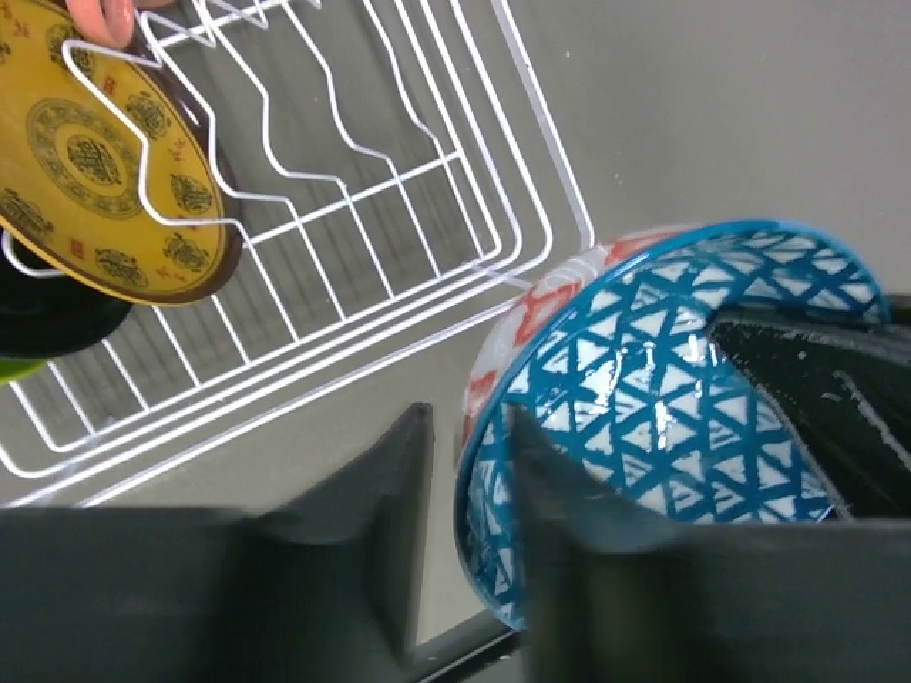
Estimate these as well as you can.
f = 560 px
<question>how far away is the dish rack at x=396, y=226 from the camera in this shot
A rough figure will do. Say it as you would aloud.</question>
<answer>Fourteen inches</answer>
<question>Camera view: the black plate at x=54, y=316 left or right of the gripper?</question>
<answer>Left</answer>
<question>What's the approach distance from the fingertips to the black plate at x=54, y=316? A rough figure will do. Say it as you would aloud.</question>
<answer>Three inches</answer>
